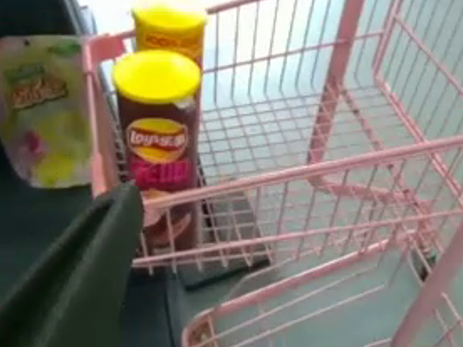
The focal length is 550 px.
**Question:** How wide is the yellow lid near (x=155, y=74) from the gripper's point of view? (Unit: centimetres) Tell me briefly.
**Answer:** The yellow lid near (x=155, y=74) is roughly 6.8 centimetres across.

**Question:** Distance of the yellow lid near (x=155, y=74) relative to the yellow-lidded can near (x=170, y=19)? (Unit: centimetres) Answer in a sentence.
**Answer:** The segment joining the yellow-lidded can near (x=170, y=19) and the yellow lid near (x=155, y=74) has a length of 10.3 centimetres.

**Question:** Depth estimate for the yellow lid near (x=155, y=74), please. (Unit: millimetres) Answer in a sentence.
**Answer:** Looking through the camera, the yellow lid near (x=155, y=74) is about 432 millimetres away.

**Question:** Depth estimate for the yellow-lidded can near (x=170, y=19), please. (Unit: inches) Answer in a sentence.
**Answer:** In camera coordinates, the yellow-lidded can near (x=170, y=19) has a depth of 19.9 inches.

